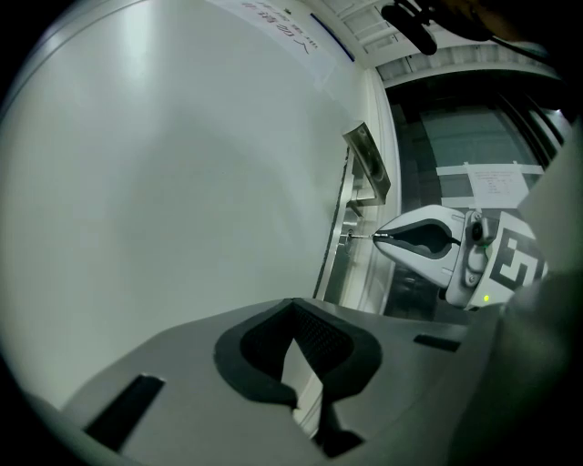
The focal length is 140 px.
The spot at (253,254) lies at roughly 0.116 metres from the camera.
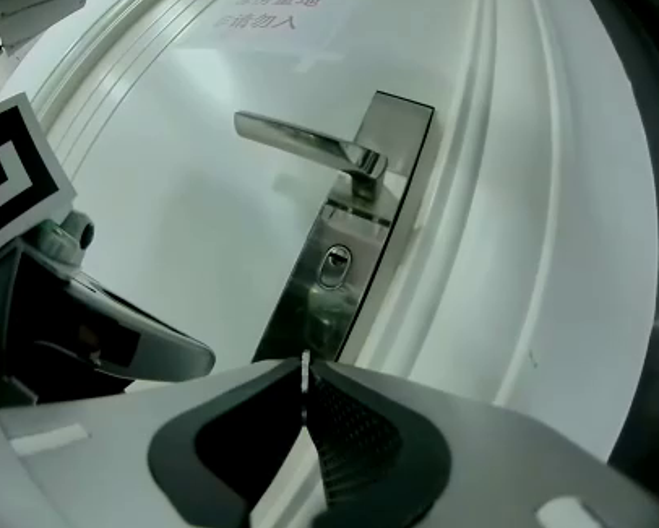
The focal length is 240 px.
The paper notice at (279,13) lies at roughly 0.290 metres from the camera.
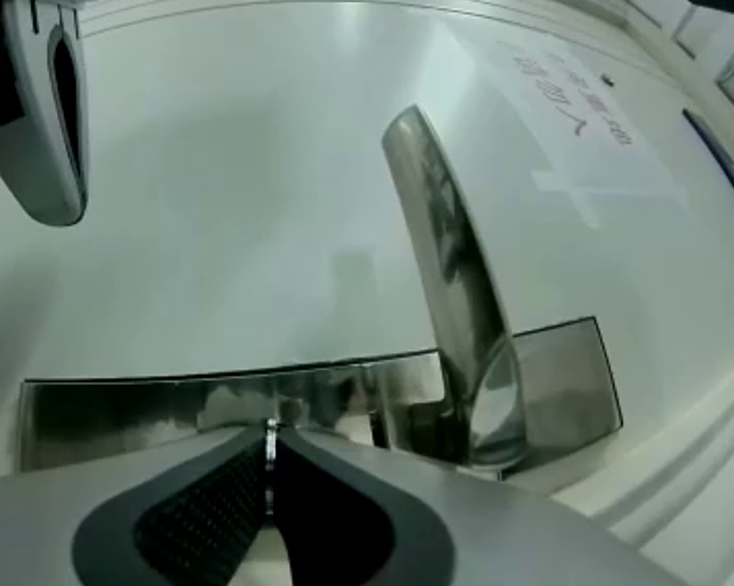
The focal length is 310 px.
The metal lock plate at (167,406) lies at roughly 0.120 metres from the camera.
